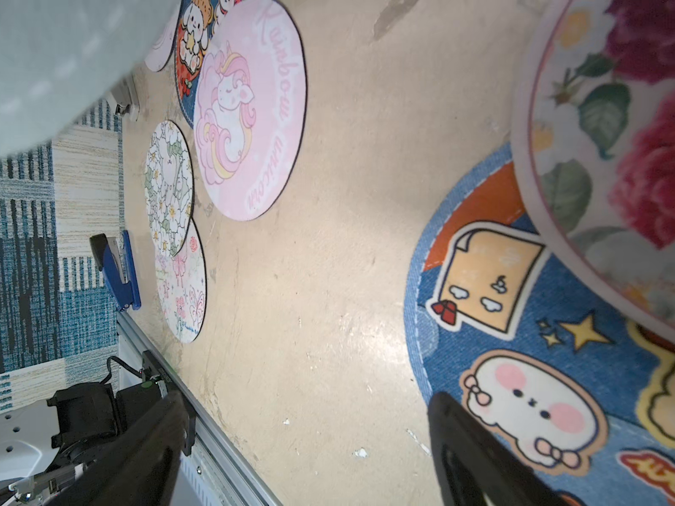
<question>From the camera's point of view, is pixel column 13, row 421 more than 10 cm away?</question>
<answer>yes</answer>
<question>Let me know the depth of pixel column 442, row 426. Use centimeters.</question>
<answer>9.1 cm</answer>
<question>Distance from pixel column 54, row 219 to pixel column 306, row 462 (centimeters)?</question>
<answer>65.5 cm</answer>
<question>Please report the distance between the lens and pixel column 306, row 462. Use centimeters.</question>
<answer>24.2 cm</answer>
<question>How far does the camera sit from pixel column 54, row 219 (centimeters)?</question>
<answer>51.5 cm</answer>
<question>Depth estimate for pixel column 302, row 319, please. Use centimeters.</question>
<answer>23.3 cm</answer>
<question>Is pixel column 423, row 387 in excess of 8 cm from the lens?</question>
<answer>yes</answer>
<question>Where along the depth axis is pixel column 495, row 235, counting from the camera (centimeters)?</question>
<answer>14.5 cm</answer>
